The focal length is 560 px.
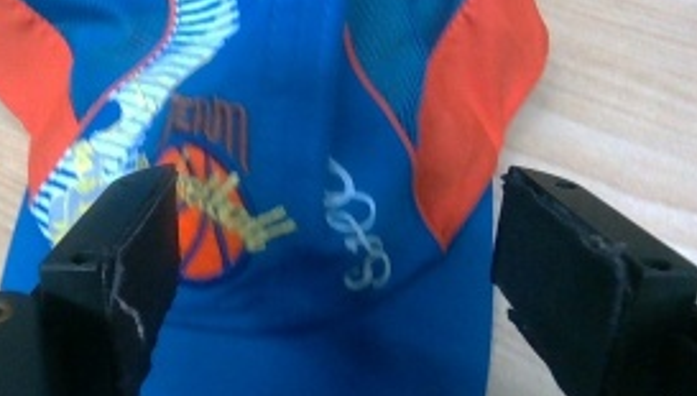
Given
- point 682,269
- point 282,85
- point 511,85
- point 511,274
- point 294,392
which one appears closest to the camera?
point 682,269

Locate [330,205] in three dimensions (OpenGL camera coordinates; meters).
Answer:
(-0.004, -0.002, -0.125)

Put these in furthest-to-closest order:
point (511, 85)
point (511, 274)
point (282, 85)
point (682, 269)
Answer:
point (511, 85) → point (282, 85) → point (511, 274) → point (682, 269)

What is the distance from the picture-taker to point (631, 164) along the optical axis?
198 mm

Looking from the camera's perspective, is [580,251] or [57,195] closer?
[580,251]

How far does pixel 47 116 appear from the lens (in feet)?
0.570

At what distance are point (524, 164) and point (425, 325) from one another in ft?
0.240

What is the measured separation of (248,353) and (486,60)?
0.111 metres

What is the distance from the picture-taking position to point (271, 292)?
12.8 cm

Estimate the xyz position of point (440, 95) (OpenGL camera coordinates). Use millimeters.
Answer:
(26, 30, -164)

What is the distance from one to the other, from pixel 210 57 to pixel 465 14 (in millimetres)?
80

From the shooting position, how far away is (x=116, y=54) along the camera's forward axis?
0.154 metres

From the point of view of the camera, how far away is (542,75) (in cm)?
21.1

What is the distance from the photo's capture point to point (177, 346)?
138mm

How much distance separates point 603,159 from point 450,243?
0.244ft

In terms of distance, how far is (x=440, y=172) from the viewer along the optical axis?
0.160 m

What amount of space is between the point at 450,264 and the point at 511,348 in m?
0.036

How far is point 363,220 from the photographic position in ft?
0.427

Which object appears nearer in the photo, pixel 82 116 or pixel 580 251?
pixel 580 251

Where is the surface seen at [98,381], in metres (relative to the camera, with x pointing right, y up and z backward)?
(-0.032, -0.023, -0.068)

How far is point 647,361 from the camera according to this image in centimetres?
7.5

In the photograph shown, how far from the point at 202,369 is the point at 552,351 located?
89mm

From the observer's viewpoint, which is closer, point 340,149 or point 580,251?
point 580,251
